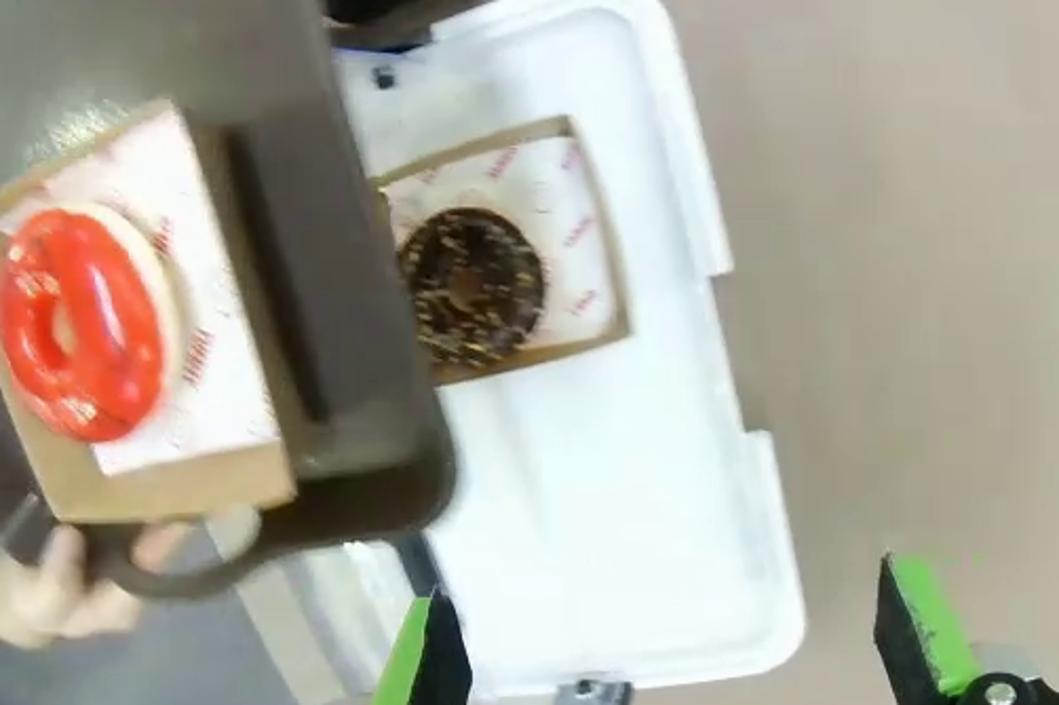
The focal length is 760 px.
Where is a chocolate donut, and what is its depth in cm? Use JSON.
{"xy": [471, 267], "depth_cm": 43.0}
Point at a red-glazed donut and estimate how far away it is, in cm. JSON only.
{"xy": [83, 281], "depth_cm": 20.9}
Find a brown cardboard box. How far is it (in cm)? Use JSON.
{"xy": [252, 475], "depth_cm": 23.2}
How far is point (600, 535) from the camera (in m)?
0.503
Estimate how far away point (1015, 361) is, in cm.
42.6
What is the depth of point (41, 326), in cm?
22.0
